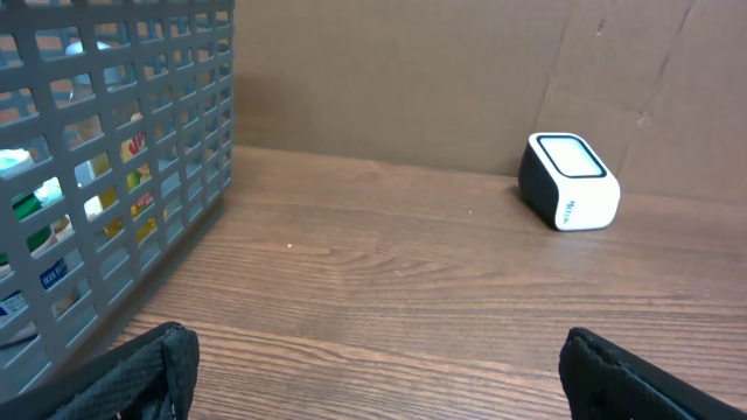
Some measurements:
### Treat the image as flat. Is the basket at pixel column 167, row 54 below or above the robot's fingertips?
above

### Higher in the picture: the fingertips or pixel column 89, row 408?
the fingertips

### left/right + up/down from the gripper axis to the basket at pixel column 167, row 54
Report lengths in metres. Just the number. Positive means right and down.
[-0.146, -0.055]

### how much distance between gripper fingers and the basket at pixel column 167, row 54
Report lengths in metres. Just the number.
0.265

